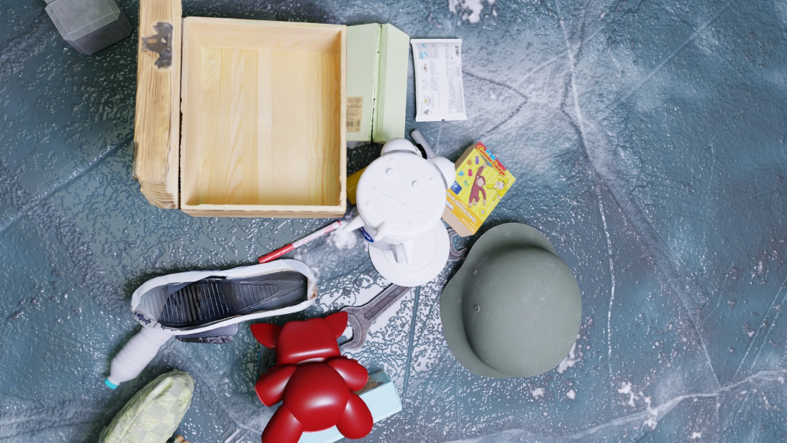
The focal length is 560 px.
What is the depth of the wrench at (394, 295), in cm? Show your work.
Edge pixels: (339, 346), (453, 245)
Physical size across the view ≈ 25.1 cm
Size in pixels = √((453 - 339)² + (346 - 245)²) = 152 px
Depth = focal length × physical size / size in pixels = 560 × 25.1 / 152 = 92.5 cm
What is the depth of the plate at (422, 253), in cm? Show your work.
Edge pixels: (373, 265), (449, 239)
Physical size across the view ≈ 13.2 cm
Size in pixels = √((449 - 373)² + (265 - 239)²) = 80 px
Depth = focal length × physical size / size in pixels = 560 × 13.2 / 80 = 92.4 cm
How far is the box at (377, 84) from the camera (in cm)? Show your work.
Edge pixels: (378, 24), (376, 142)
Physical size across the view ≈ 19.1 cm
Size in pixels = √((378 - 376)² + (142 - 24)²) = 118 px
Depth = focal length × physical size / size in pixels = 560 × 19.1 / 118 = 90.6 cm
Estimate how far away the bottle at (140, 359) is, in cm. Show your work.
Edge pixels: (159, 330), (109, 387)
Physical size across the view ≈ 11.2 cm
Size in pixels = √((159 - 109)² + (387 - 330)²) = 76 px
Depth = focal length × physical size / size in pixels = 560 × 11.2 / 76 = 82.5 cm
